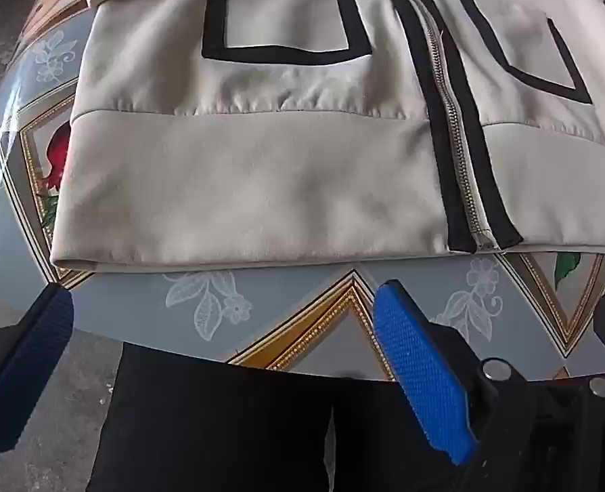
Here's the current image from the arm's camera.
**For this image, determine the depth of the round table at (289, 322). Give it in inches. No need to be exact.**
8 inches

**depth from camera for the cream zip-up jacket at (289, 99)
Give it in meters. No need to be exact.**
0.24 meters

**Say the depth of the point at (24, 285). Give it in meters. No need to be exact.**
0.19 meters

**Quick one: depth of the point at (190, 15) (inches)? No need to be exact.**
11 inches

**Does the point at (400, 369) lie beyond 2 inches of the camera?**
yes

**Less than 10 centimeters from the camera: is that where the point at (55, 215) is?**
no

